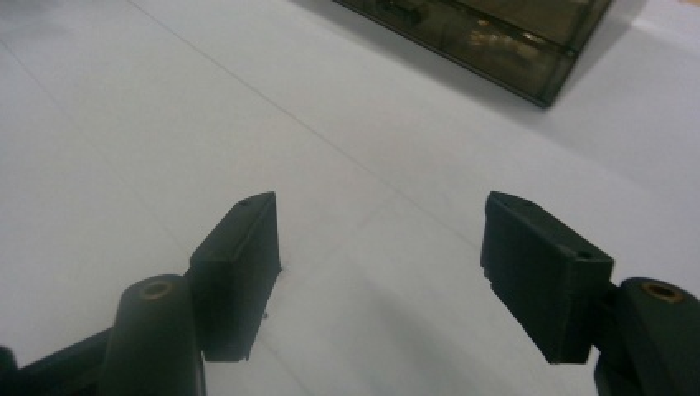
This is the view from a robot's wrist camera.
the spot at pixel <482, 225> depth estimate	169 millimetres
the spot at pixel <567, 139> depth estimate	199 millimetres
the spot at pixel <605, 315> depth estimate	67 millimetres
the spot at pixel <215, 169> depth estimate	191 millimetres
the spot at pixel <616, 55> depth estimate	243 millimetres
